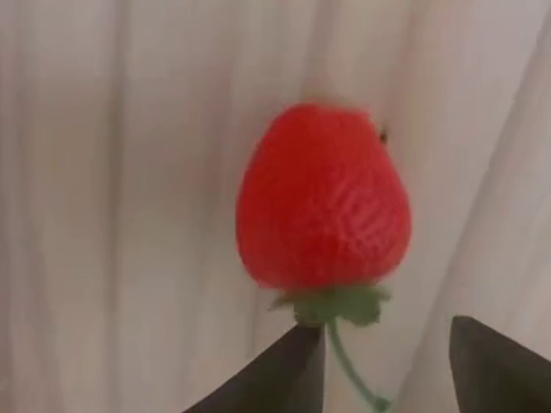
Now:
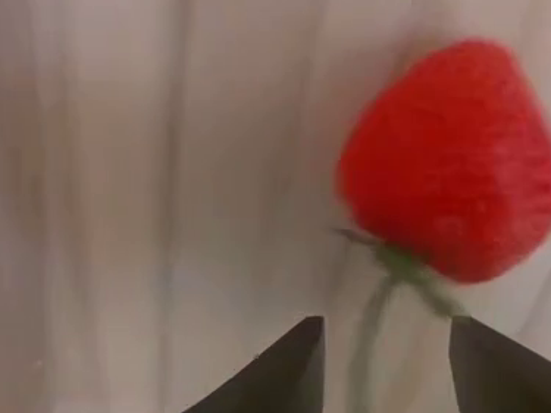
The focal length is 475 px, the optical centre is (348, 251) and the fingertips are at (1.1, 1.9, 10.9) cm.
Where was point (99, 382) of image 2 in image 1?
[55, 394]
